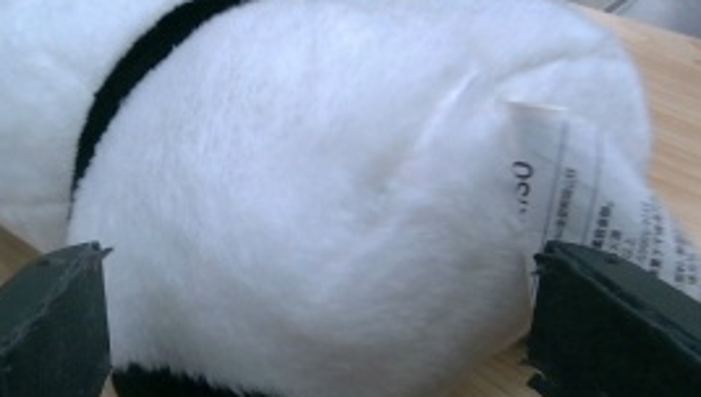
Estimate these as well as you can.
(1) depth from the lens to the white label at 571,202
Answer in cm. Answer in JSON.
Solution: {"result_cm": 11.9}
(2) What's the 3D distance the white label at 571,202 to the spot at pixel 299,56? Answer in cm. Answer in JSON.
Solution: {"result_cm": 6.4}
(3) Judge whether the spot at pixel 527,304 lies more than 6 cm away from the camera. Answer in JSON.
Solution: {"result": true}
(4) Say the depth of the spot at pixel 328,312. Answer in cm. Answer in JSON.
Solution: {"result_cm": 11.7}
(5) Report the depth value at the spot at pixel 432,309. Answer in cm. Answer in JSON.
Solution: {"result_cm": 12.2}
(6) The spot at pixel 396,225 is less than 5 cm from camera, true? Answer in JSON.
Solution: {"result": false}
